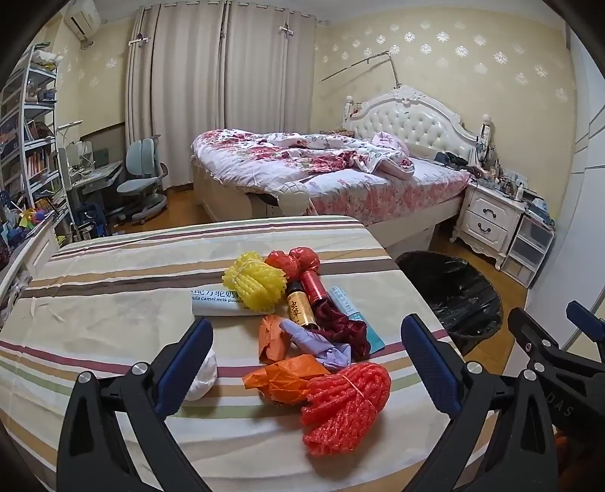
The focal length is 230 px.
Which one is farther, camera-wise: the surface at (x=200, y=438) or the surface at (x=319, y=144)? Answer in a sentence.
That would be the surface at (x=319, y=144).

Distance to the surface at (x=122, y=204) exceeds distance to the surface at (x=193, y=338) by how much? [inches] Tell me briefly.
By about 77.0 inches.

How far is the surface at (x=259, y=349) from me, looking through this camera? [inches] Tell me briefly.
Roughly 8.1 inches from the viewpoint.

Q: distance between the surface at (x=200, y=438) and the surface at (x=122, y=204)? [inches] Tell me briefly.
Estimated: 114.4 inches.

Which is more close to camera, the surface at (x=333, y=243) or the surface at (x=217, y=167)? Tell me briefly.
the surface at (x=333, y=243)

